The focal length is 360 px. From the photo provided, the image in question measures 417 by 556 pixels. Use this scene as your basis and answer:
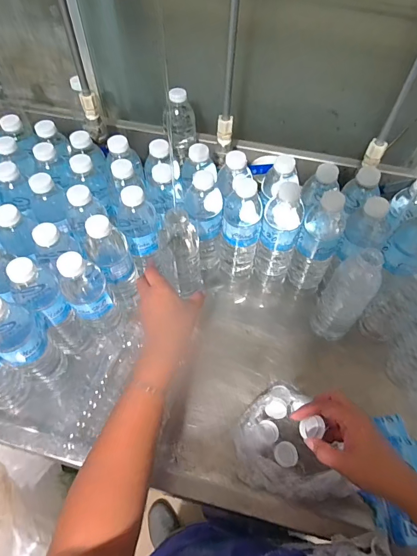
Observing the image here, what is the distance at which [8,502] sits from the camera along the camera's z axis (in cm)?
59.7

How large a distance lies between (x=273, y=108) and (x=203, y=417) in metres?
0.616

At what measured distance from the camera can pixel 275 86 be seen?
71.7 cm

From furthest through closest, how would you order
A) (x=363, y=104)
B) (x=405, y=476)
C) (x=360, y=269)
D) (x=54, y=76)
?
(x=54, y=76) > (x=363, y=104) > (x=360, y=269) > (x=405, y=476)

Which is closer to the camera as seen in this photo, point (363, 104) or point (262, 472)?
point (262, 472)

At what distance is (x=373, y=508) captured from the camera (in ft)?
1.540

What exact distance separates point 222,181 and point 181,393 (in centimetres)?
33.4

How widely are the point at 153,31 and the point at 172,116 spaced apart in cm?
22.7

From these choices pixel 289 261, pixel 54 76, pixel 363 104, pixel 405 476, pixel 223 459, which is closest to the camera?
pixel 405 476

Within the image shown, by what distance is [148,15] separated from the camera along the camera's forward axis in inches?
28.20

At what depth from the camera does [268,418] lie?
52.6cm

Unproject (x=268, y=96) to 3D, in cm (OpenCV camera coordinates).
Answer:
(12.2, -36.8, 72.7)

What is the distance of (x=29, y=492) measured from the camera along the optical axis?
0.783 m

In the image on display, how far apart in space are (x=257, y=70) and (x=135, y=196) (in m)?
0.394

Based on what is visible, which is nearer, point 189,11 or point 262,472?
point 262,472

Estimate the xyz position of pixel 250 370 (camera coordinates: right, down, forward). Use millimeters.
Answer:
(66, 147, 570)

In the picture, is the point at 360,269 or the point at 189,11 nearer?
the point at 360,269

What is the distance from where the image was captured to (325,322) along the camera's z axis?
55.0 centimetres

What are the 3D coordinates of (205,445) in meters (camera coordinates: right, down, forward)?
(-0.005, 0.241, 0.515)

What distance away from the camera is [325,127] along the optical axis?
735 mm

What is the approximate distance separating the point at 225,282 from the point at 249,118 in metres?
0.360

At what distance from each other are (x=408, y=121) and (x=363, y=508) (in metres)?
0.649

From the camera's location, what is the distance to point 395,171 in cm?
68.4
